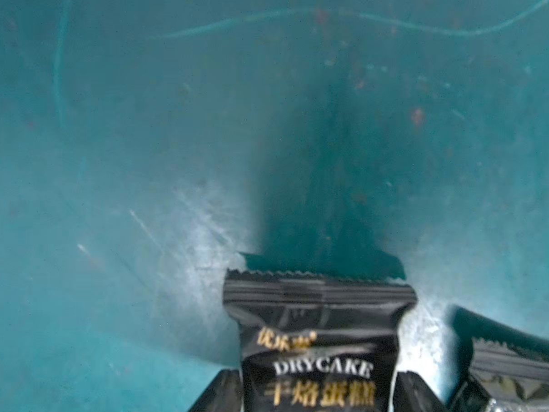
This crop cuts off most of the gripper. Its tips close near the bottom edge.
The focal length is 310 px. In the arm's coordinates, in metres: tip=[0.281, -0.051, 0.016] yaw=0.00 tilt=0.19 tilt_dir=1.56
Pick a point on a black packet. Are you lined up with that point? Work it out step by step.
Black packet: pixel (537, 406)
Spot straight below the gripper: (320, 391)
Gap right in the image: about 0.063 m
Gap up in the image: about 0.001 m
Image right, in the arm's axes = (cos(yaw), sin(yaw)) = (cos(0.00), sin(0.00)) = (1.000, 0.000)
Image up, in the arm's axes = (-sin(yaw), cos(yaw)) = (0.000, 1.000)
Move = gap right * image right + gap up * image up = 0.063 * (1.000, 0.000) + 0.001 * (0.000, 1.000) = (0.063, 0.001) m
Target = tip + move = (0.281, -0.051) + (0.063, 0.001) = (0.344, -0.050) m
Length of the move = sqrt(0.063^2 + 0.001^2) = 0.063 m
Lined up (within 0.02 m)? 0.063 >= 0.02, so no
